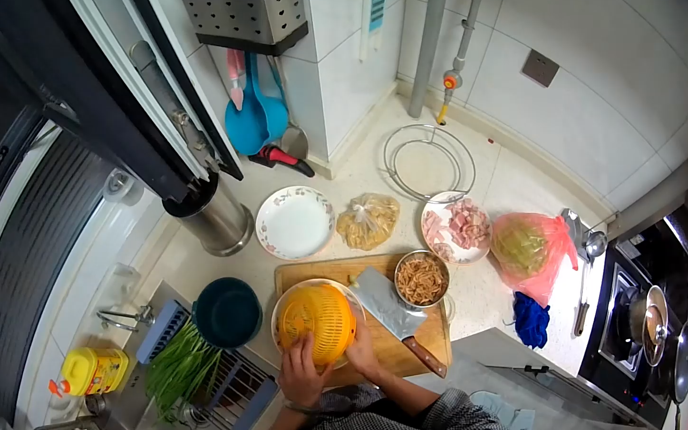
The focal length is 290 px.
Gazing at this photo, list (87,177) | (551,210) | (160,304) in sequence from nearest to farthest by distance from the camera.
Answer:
(87,177) < (160,304) < (551,210)

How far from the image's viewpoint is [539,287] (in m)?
0.580

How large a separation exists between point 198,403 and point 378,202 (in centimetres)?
72.6

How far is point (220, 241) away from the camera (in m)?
0.696

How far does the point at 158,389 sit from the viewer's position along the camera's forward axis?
1.919ft

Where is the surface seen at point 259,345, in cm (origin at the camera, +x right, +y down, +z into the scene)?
(-19.9, 30.7, 62.2)

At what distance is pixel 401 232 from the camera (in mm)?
734

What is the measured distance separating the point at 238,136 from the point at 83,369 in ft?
2.282

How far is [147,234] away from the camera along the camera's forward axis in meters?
0.660

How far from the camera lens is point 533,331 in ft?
1.944

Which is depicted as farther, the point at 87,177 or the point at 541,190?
the point at 541,190

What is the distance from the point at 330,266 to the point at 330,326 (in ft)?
0.653

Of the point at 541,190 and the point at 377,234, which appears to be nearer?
the point at 377,234

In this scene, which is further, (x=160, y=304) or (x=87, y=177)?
(x=160, y=304)

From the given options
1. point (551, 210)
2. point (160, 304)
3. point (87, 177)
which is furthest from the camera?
point (551, 210)

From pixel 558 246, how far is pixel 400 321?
1.402 ft

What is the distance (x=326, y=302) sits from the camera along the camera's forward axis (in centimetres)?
53.3

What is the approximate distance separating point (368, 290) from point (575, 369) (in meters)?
0.685

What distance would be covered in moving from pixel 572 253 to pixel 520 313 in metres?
0.206

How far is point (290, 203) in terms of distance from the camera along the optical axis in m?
0.752

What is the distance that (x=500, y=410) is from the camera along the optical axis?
117.2 cm

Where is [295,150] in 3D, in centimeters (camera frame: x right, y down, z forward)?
(-20.4, -28.0, 122.2)

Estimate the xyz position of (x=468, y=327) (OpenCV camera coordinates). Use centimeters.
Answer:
(31.0, 26.3, 63.1)
